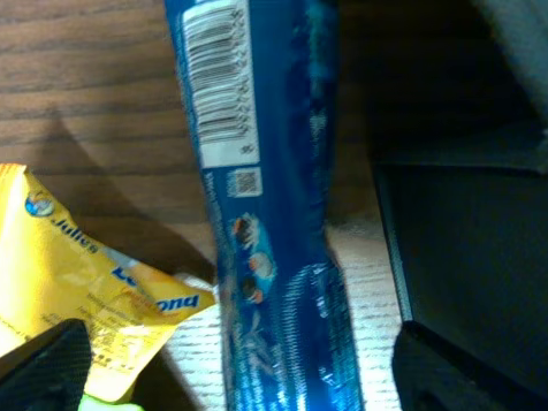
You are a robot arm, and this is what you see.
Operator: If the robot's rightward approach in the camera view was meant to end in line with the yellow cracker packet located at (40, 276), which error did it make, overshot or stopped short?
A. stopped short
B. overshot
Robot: B
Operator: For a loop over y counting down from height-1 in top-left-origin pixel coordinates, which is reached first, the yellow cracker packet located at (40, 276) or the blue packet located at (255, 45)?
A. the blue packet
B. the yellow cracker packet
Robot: B
